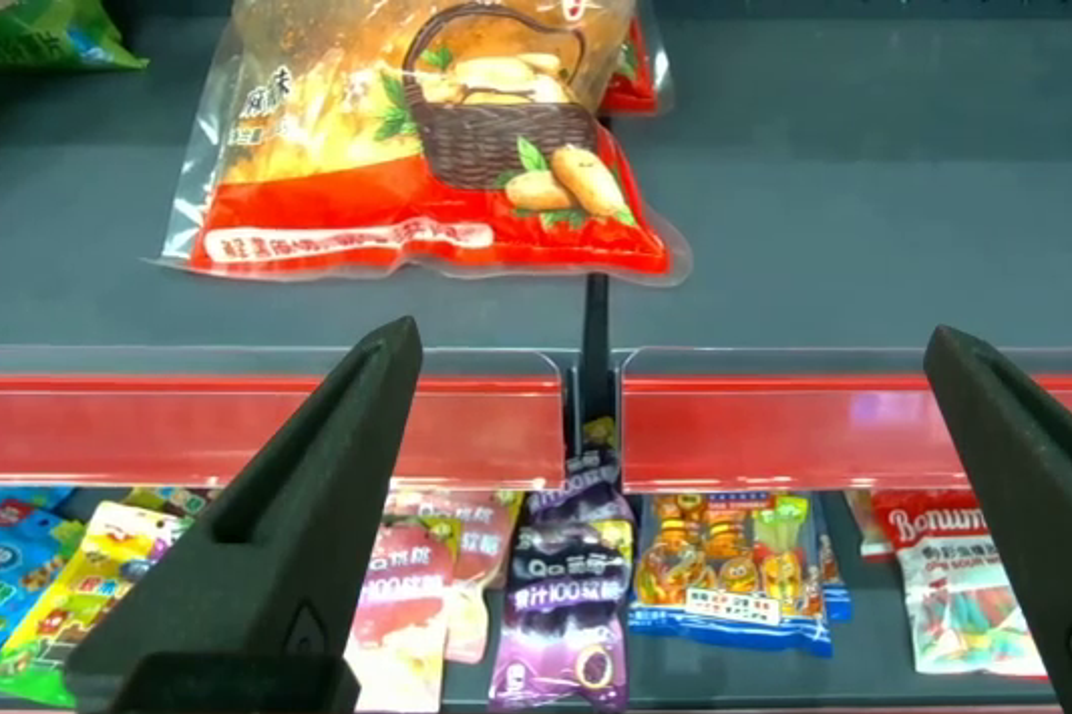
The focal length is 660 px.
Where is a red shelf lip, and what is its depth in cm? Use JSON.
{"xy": [721, 431], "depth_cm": 21.6}
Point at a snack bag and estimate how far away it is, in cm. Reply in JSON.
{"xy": [731, 566], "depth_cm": 56.1}
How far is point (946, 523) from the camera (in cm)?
58.1
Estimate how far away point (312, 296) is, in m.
0.24
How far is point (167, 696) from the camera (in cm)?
6.1
